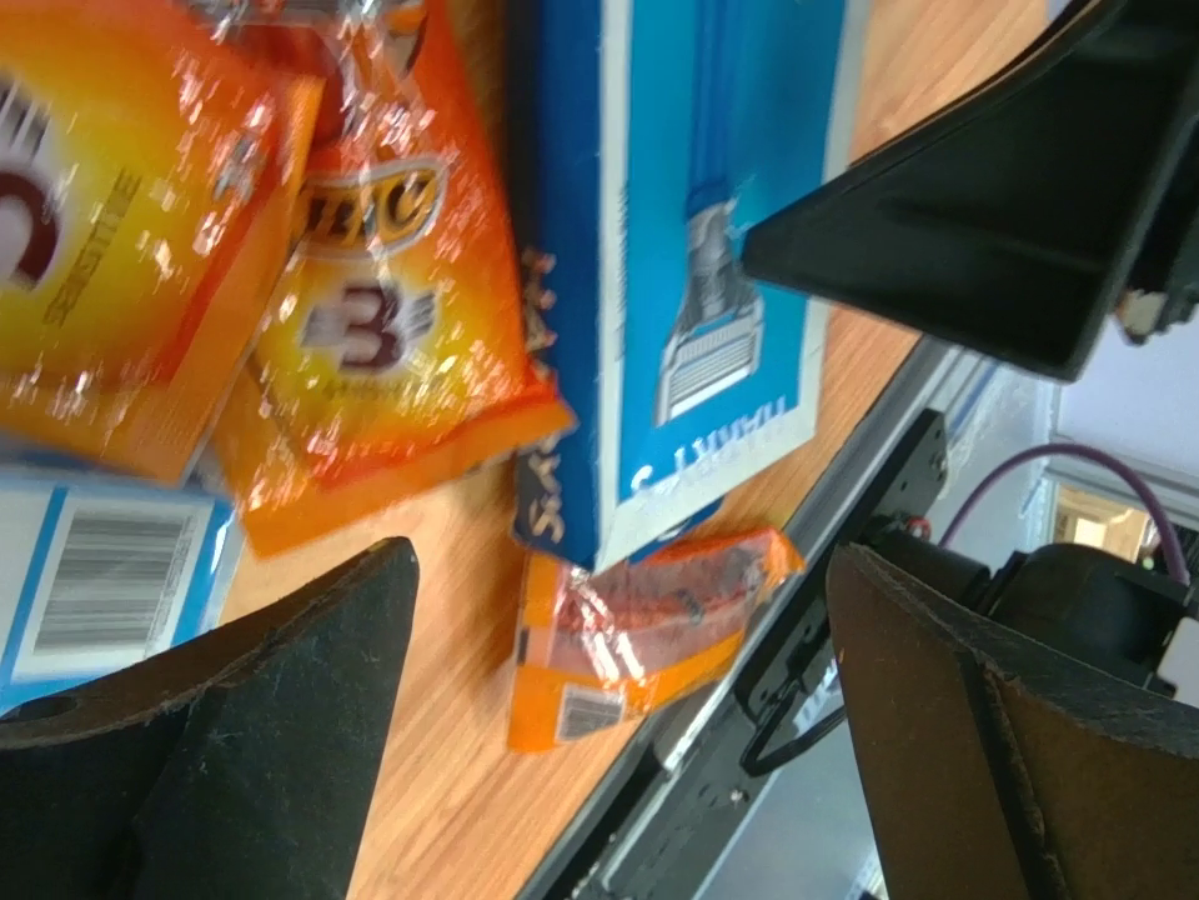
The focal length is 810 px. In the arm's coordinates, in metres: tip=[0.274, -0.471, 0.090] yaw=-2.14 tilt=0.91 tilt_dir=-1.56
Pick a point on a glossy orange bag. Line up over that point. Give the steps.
Glossy orange bag: at (56, 198)
Where the gripper would land: (451, 475)
Gap right in the image ~ -0.063 m
Gap up in the image ~ 0.065 m
Image right, in the arm's axes = (cos(yaw), sin(yaw)) = (cos(-2.14), sin(-2.14)) = (-0.539, -0.842)
Image up, in the arm's axes = (-sin(yaw), cos(yaw)) = (0.842, -0.539)
Move = gap right * image right + gap up * image up = -0.063 * (-0.539, -0.842) + 0.065 * (0.842, -0.539) = (0.089, 0.018) m
Target = tip + move = (0.274, -0.471) + (0.089, 0.018) = (0.363, -0.453) m
Distance to move = sqrt(0.089**2 + 0.018**2) = 0.091 m
Lined up already (within 0.02 m)? 0.091 >= 0.02, so no
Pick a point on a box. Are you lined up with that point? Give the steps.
Box: at (683, 348)
Where the gripper would land: (451, 475)
Gap right in the image ~ 0.066 m
Gap up in the image ~ 0.018 m
Image right, in the arm's axes = (cos(yaw), sin(yaw)) = (cos(-2.14), sin(-2.14)) = (-0.539, -0.842)
Image up, in the arm's axes = (-sin(yaw), cos(yaw)) = (0.842, -0.539)
Move = gap right * image right + gap up * image up = 0.066 * (-0.539, -0.842) + 0.018 * (0.842, -0.539) = (-0.020, -0.065) m
Target = tip + move = (0.274, -0.471) + (-0.020, -0.065) = (0.254, -0.536) m
Distance to move = sqrt((-0.020)**2 + (-0.065)**2) = 0.068 m
Lined up (within 0.02 m)? 0.068 >= 0.02, so no
